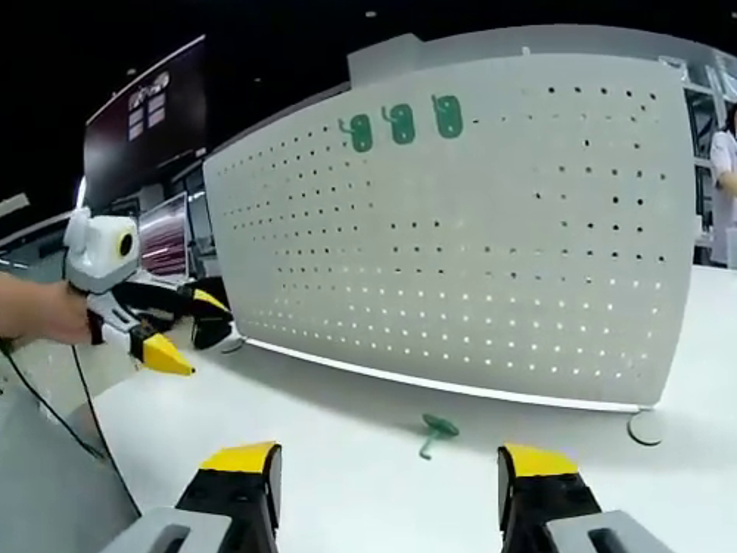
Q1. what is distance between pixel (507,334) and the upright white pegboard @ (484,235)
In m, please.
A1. 0.108 metres

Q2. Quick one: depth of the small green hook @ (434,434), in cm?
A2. 29.2 centimetres

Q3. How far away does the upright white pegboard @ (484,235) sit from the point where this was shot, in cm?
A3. 29.0 centimetres

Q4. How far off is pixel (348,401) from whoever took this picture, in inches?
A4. 14.7 inches

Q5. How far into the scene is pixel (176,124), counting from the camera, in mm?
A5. 607 millimetres

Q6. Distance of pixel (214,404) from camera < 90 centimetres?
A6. Yes

